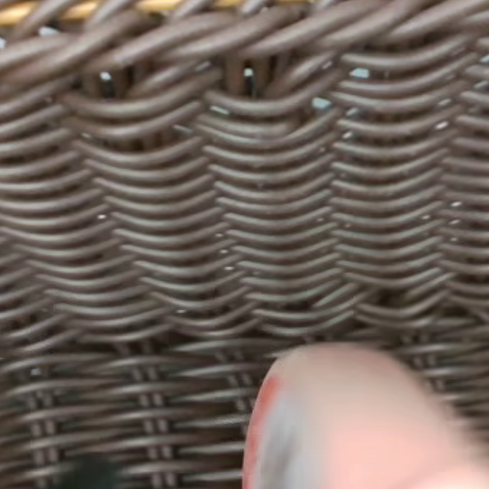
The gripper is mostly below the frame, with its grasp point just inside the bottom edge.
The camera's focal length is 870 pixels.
in the cam frame, jaws up or down toward the dark basket near (307, 206)
Answer: up
From where this photo was taken, how far away is the dark basket near (307, 206)? Measure in cm. Leave out the unit.
Answer: 16.1
Work out how far left or right the dark basket near (307, 206) is from the claw. Measure in cm. Leave out the unit. Positive means right.
Answer: -0.4
